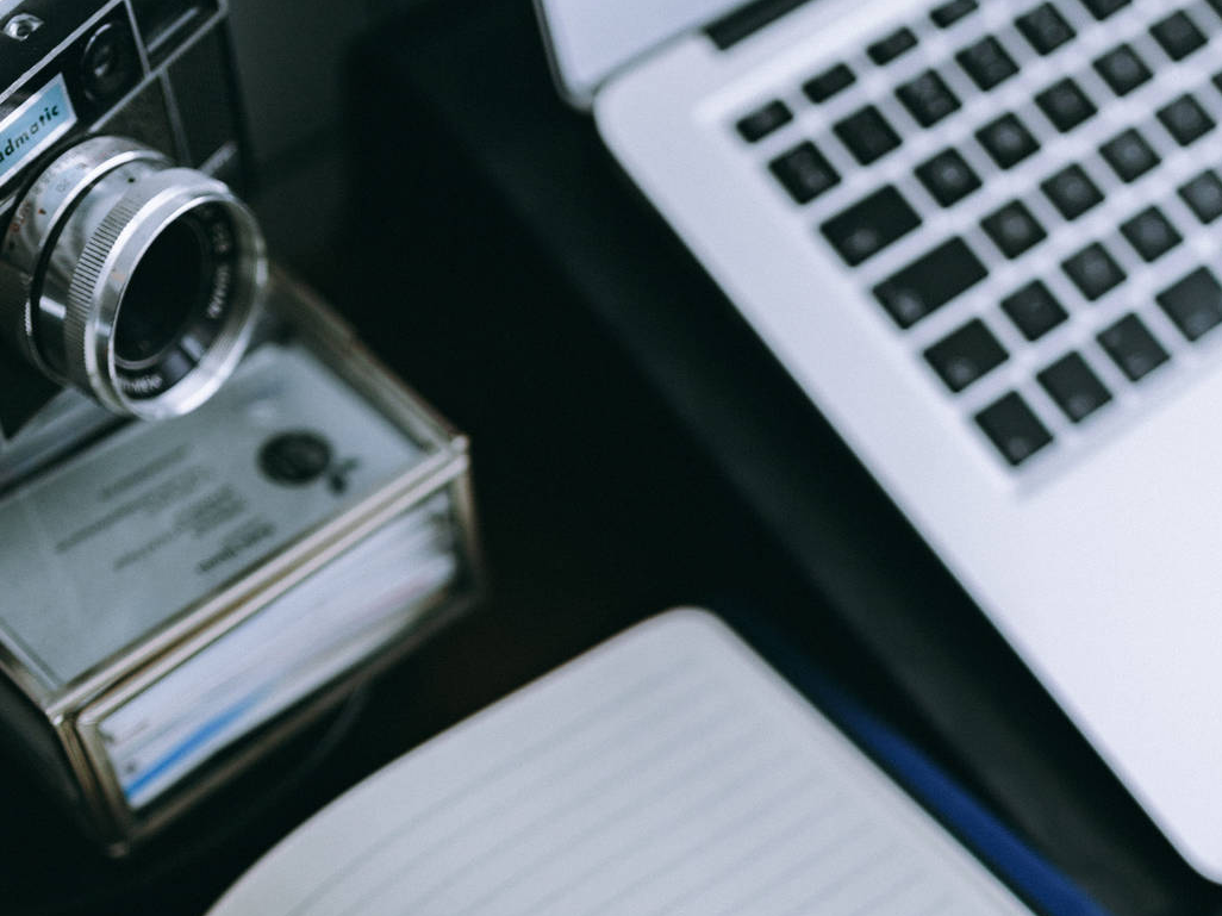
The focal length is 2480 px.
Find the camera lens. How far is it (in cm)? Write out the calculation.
Position in the image: (163, 294)
Edges: (129, 369), (195, 217)
Size in pixels = √((195 - 129)² + (369 - 217)²) = 166 px
Real size ≈ 3.5 cm
Depth = focal length · real size / size in pixels = 2480 · 3.5 / 166 = 52.3 cm
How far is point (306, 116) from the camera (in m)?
0.675
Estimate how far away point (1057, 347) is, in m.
0.567
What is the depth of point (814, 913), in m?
0.526
